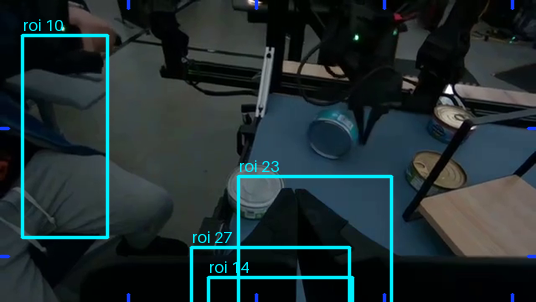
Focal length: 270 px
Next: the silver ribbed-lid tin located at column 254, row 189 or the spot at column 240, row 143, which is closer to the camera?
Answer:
The silver ribbed-lid tin located at column 254, row 189.
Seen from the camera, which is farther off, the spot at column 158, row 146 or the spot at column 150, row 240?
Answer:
The spot at column 158, row 146.
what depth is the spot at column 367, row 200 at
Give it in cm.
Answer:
42.9 cm.
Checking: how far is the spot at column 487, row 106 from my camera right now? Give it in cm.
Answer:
64.5 cm.
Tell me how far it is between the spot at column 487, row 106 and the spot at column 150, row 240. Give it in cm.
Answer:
116.3 cm.
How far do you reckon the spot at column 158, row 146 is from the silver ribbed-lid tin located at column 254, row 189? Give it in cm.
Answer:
143.6 cm.
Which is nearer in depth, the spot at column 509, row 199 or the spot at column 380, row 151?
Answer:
The spot at column 509, row 199.
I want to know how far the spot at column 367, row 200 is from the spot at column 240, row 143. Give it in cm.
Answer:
25.6 cm.
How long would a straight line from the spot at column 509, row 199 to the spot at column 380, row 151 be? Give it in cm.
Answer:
19.9 cm.
